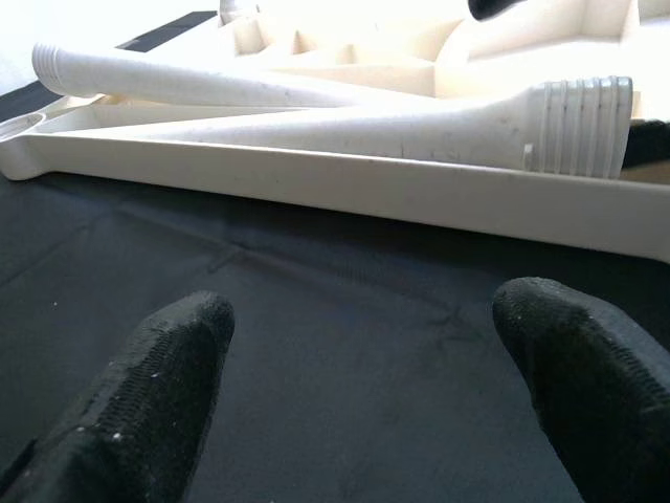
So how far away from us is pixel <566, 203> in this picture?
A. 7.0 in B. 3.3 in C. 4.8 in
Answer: A.
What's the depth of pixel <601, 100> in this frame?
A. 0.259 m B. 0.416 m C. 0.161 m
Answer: C.
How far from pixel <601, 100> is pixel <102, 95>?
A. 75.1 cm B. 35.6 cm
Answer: B.
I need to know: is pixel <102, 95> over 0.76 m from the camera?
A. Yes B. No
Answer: B.
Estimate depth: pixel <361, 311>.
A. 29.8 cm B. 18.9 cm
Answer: B.
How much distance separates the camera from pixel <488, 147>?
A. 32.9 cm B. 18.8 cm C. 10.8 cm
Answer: B.
